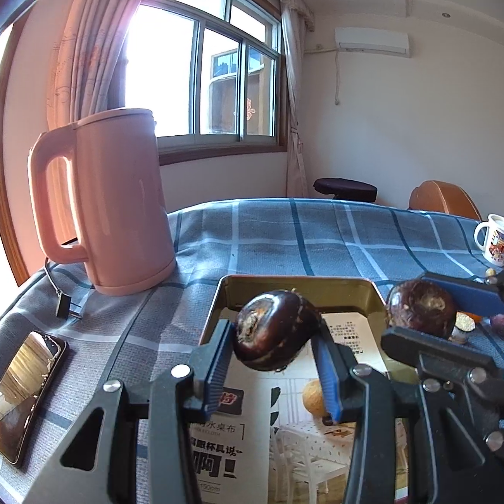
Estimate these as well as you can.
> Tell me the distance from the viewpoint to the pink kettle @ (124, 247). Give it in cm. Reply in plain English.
25.1 centimeters from the camera.
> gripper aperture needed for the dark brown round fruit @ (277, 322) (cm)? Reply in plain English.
roughly 4.1 centimeters
